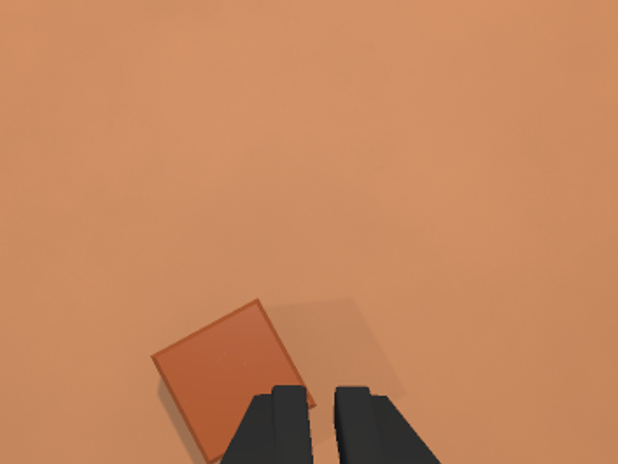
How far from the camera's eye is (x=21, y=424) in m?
0.215

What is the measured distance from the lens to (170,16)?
246 millimetres

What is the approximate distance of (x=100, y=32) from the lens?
0.796 feet

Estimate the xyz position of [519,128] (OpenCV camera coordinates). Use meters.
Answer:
(0.071, -0.035, 0.250)

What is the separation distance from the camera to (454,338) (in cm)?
23.4

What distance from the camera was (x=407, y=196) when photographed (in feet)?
0.793

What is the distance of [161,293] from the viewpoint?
22.8cm

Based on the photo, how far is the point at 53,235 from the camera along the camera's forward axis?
0.747 feet

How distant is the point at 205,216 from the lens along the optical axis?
23.4 cm

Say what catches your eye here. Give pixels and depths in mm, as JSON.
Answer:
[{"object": "cube", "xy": [224, 375], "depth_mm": 191}]

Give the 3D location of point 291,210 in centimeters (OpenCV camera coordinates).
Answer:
(-0.6, -0.7, 23.7)
